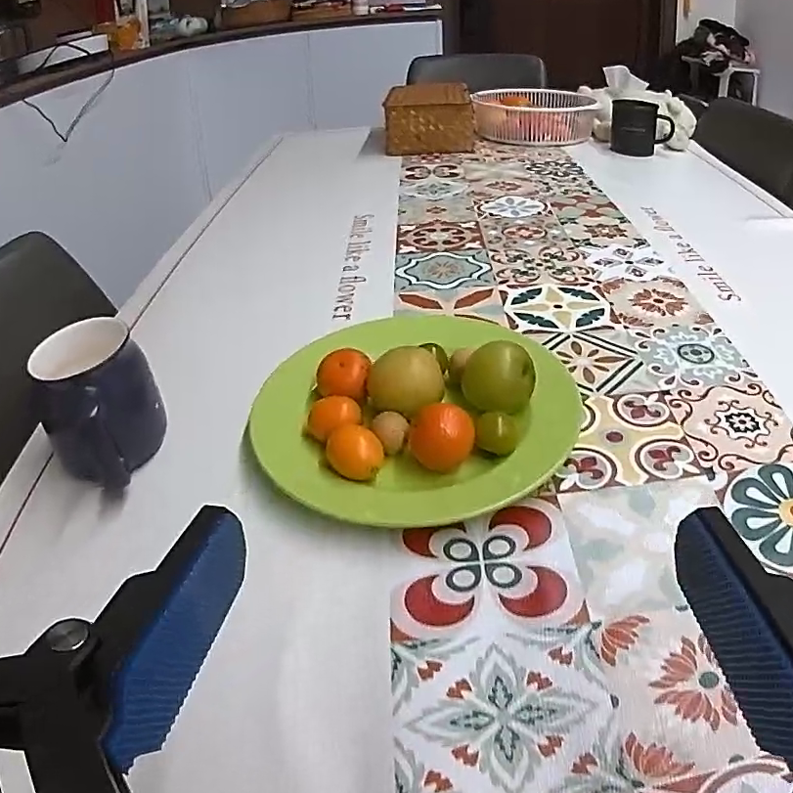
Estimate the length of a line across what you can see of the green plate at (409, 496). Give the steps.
Actual size ≈ 21.6 cm
Opposite edges: (253, 449), (580, 392)
Size in the image = √((580 - 253)² + (449 - 392)²) = 332 px
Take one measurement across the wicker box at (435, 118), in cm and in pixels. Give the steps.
Actual size ≈ 15.3 cm
Opposite edges: (384, 121), (472, 117)
Size in the image = √((472 - 384)² + (121 - 117)²) = 88 px
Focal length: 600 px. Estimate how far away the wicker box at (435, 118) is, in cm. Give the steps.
Distance = focal length × actual size / size in the image = 600 × 15.3 / 88 = 104.3 cm
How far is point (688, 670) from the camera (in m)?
0.24
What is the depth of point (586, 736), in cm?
22.0
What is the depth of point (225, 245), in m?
0.69
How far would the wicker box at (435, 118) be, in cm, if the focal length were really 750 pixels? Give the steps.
Distance = focal length × actual size / size in the image = 750 × 15.3 / 88 = 130.4 cm
